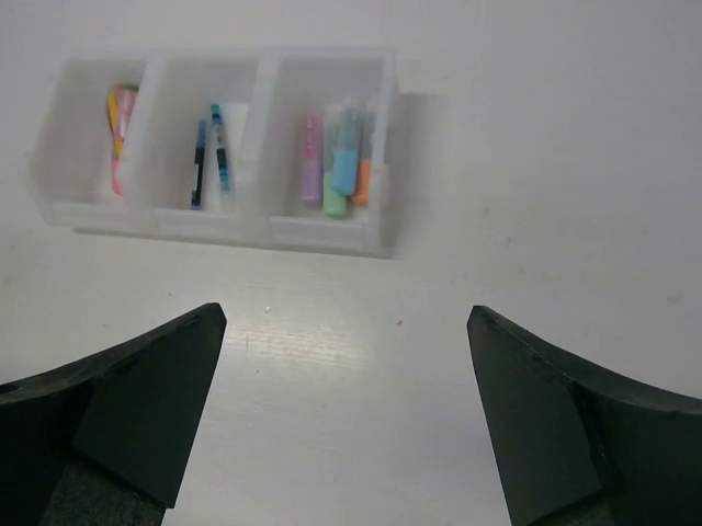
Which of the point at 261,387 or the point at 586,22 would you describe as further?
the point at 586,22

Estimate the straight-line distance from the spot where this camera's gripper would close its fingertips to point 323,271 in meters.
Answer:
0.276

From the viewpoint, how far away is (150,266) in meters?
0.454

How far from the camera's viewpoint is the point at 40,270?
474mm

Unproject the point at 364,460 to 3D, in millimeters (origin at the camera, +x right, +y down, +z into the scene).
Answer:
(3, 175, 373)

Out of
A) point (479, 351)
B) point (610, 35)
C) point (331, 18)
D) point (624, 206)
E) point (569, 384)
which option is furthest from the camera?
point (331, 18)

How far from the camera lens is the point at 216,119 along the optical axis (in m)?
0.478

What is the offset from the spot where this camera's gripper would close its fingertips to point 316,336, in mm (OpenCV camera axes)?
(-36, 54, 258)

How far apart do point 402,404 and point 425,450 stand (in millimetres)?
42

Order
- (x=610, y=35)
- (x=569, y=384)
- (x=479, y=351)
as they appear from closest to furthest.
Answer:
1. (x=569, y=384)
2. (x=479, y=351)
3. (x=610, y=35)

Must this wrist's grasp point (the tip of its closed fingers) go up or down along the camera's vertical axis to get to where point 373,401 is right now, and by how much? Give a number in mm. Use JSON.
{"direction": "down", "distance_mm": 108}

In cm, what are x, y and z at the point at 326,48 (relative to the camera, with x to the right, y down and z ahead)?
(-3.2, -19.9, 40.2)

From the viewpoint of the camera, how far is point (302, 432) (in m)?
0.387

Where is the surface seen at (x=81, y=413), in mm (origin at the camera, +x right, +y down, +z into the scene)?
(-49, 27, 75)

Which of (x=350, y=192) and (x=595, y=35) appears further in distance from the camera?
(x=595, y=35)

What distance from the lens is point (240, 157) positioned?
383 mm

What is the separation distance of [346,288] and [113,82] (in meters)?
0.342

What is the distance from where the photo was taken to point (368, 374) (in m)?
0.392

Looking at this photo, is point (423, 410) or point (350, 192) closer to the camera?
point (423, 410)

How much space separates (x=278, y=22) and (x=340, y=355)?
15.73 inches

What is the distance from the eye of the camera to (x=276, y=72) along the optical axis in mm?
399

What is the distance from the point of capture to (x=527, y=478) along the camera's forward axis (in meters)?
0.098

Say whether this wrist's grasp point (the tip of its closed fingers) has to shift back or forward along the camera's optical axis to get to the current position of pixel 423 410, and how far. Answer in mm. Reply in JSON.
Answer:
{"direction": "forward", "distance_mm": 228}

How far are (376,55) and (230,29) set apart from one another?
239 mm

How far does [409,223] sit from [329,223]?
84 millimetres

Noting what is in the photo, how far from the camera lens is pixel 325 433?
0.384 meters

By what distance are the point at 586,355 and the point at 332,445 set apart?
0.234 meters
